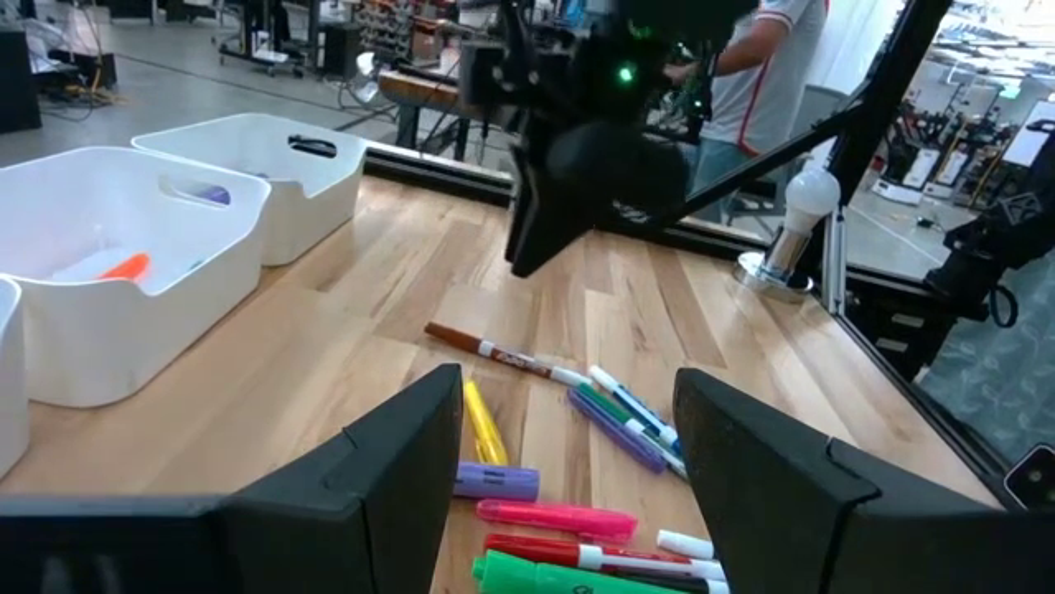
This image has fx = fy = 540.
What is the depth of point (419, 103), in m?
1.69
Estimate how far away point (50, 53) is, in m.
3.42
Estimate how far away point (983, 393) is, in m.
2.17
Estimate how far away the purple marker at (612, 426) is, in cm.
37.6
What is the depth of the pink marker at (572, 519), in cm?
29.4
